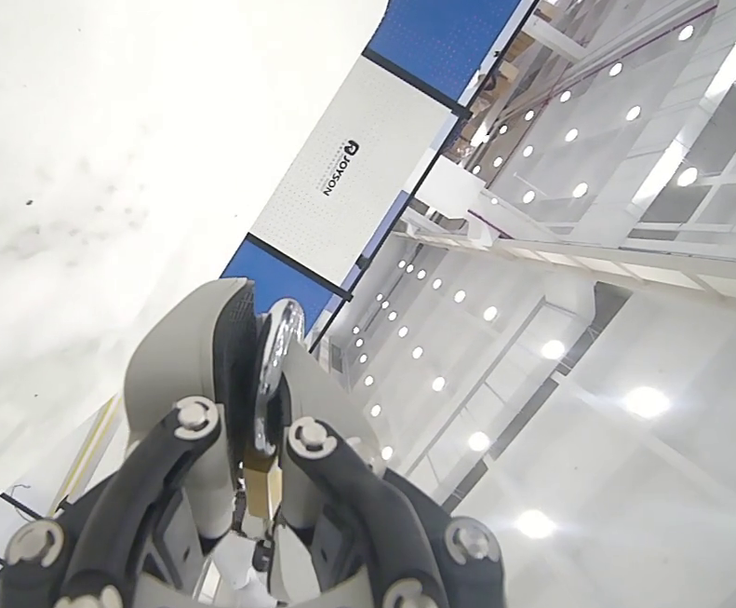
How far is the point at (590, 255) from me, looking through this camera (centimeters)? 920.6
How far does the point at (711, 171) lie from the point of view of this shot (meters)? 8.958
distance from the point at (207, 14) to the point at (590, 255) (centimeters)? 994.1
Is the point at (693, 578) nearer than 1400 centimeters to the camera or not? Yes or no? yes
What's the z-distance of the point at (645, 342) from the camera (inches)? 350.2
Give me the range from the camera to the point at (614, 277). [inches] 382.9
